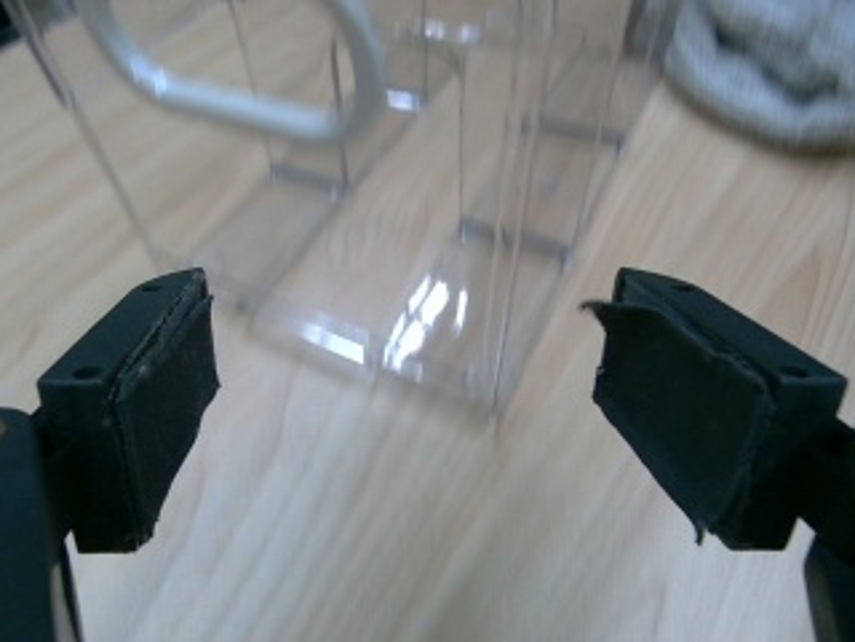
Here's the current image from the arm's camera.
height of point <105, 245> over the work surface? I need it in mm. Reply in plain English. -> Its height is 0 millimeters.
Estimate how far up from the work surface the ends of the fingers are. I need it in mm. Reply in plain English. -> The drop is 89 millimeters.
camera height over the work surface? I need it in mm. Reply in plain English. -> The camera is at 171 millimeters.
